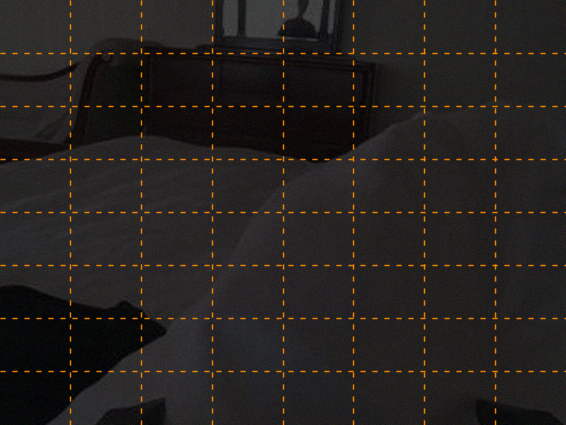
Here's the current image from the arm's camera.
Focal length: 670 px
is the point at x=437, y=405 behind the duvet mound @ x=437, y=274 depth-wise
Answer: no
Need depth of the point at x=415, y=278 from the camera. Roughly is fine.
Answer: ~25 cm
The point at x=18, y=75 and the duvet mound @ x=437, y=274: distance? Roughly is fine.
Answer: ~412 cm
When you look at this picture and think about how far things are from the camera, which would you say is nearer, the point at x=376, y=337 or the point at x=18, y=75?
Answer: the point at x=376, y=337
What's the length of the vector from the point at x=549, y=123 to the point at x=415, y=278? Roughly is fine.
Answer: ~58 cm
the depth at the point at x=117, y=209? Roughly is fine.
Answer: ~112 cm
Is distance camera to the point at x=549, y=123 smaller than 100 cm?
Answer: yes
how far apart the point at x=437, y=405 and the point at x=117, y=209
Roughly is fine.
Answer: ~96 cm
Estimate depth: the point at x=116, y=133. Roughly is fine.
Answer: ~353 cm
